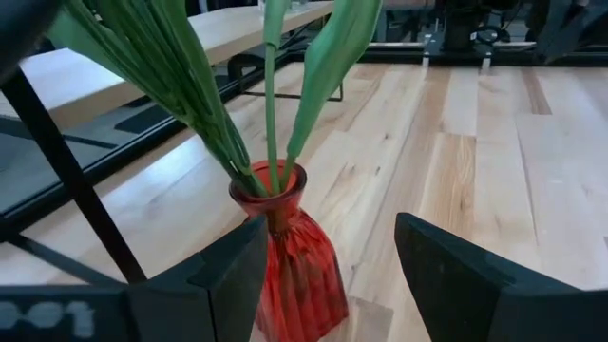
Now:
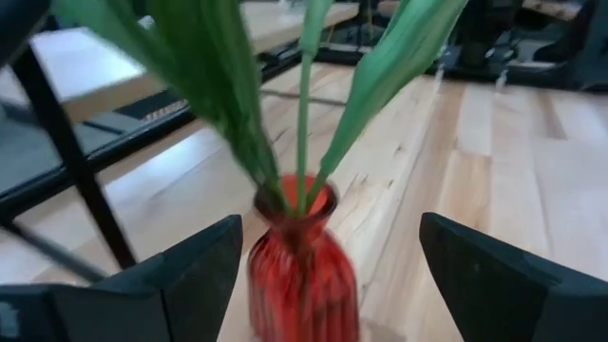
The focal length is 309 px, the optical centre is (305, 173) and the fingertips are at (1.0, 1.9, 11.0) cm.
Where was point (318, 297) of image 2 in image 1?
[300, 275]
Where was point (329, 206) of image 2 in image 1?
[298, 185]
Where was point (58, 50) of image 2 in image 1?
[42, 68]
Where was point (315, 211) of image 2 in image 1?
[287, 191]
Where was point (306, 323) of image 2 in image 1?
[290, 299]
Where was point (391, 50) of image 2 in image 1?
[327, 36]
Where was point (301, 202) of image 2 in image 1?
[275, 185]
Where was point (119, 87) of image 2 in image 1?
[100, 95]
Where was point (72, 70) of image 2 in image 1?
[57, 84]
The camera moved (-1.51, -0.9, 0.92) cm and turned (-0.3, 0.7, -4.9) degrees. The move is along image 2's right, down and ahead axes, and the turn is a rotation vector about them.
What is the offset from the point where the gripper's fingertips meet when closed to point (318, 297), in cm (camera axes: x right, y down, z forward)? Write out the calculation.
Same point in image 1: (300, 275)
Lens distortion: small
Without the rotation = (300, 275) rotated by (0.3, -0.7, 4.9) degrees = (288, 272)
Parallax in x = 288 − 318 = -30 px
Pixels from centre = 288 − 305 = -17 px
Depth = (focal length × move right − pixels from centre × move ahead) / parallax = (309 × (-1.51) − (-17) × 0.92) / (-30) = (-466.59 − (-15.64)) / (-30) = -450.95 / (-30) = 15.0 cm
Right of the camera = (x − centre x) × depth / focal length = (318 − 305) × 15.0 / 309 = 0.6 cm
Down from the camera = (y − centre y) × depth / focal length = (297 − 173) × 15.0 / 309 = 6.0 cm
Offset = (right, down, depth) − fingertips = (0.6, 6.0, 15.0) − (1.0, 1.9, 11.0) = (-0.4, 4.1, 4.0) cm
Would the fingertips close on that exact spot? no
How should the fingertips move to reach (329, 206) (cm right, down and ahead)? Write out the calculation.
Same point in image 1: (298, 185)
Lens distortion: small
Without the rotation = (298, 185) rotated by (0.3, -0.7, 4.9) degrees = (293, 183)
Parallax in x = 293 − 329 = -36 px
Pixels from centre = 293 − 305 = -12 px
Depth = (focal length × move right − pixels from centre × move ahead) / parallax = (309 × (-1.51) − (-12) × 0.92) / (-36) = (-466.59 − (-11.04)) / (-36) = -455.55 / (-36) = 12.7 cm
Right of the camera = (x − centre x) × depth / focal length = (329 − 305) × 12.7 / 309 = 1.0 cm
Down from the camera = (y − centre y) × depth / focal length = (206 − 173) × 12.7 / 309 = 1.4 cm
Offset = (right, down, depth) − fingertips = (1.0, 1.4, 12.7) − (1.0, 1.9, 11.0) = (0.0, -0.5, 1.7) cm
Would the fingertips close on that exact spot? no
